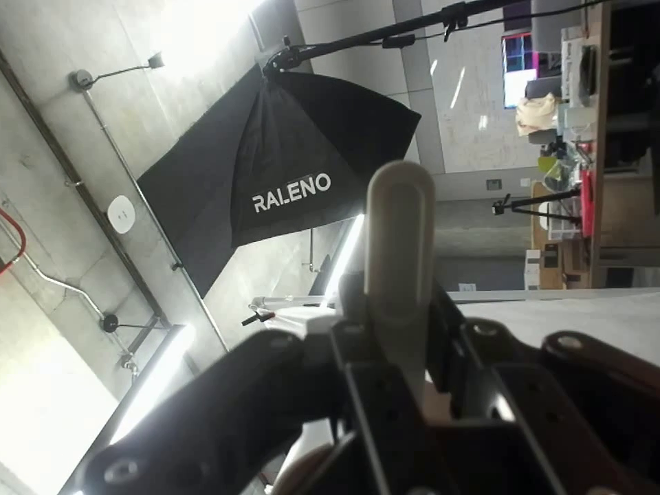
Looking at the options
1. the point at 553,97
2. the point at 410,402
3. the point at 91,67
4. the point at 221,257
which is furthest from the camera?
the point at 221,257

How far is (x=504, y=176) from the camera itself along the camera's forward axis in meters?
5.933

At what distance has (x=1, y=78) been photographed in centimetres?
231.5

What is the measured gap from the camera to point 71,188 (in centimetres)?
267.1

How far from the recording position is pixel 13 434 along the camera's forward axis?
2303 millimetres

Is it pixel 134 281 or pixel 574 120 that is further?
pixel 134 281

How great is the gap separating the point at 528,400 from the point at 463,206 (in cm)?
625.9

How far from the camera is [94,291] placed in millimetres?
2812

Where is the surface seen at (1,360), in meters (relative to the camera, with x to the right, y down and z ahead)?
(-1.534, 0.528, 2.253)

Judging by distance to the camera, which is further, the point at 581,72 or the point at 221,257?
the point at 221,257

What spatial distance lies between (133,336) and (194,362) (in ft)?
2.016

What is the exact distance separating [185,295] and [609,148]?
2.726m

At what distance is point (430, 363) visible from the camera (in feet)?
0.495

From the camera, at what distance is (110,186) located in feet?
9.526

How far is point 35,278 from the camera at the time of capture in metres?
2.470

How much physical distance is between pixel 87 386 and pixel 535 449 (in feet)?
9.922

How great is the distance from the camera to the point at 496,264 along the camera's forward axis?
5925 millimetres

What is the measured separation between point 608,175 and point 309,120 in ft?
8.018

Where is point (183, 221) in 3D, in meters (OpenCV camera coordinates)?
(-1.019, -0.179, 3.435)

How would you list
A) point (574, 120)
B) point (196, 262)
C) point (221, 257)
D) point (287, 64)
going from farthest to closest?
point (221, 257), point (196, 262), point (574, 120), point (287, 64)

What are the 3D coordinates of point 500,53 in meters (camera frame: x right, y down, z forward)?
(1.687, -1.926, 5.164)

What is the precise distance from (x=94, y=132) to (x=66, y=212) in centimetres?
50.3

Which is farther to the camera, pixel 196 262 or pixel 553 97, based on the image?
pixel 196 262
